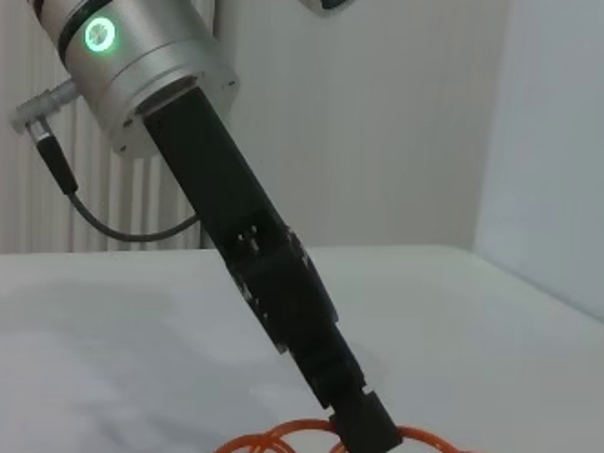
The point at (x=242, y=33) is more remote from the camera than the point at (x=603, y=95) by 0.890m.
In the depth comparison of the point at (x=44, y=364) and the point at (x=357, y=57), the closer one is the point at (x=44, y=364).
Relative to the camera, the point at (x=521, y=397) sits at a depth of 0.610m.
